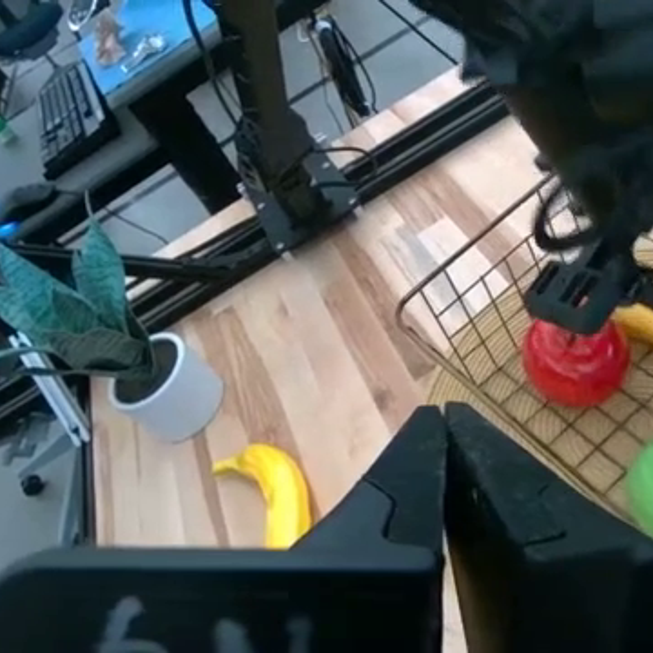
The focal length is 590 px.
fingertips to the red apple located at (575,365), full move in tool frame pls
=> 132 millimetres to the right; 123 millimetres down; 306 millimetres forward.
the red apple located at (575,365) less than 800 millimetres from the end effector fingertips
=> Yes.
